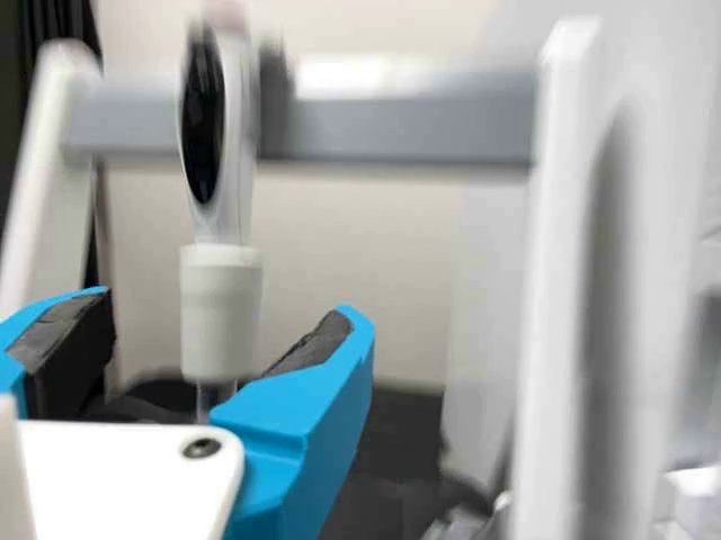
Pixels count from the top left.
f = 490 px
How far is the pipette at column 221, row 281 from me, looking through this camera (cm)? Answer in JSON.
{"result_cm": 21.7}
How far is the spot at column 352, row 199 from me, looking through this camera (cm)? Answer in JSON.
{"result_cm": 92.9}
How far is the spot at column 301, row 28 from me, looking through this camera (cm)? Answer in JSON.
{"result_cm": 89.5}
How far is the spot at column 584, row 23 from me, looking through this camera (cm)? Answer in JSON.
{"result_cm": 27.1}
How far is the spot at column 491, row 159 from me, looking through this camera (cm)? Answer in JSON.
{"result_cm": 22.7}
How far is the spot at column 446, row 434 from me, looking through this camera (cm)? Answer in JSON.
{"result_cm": 51.3}
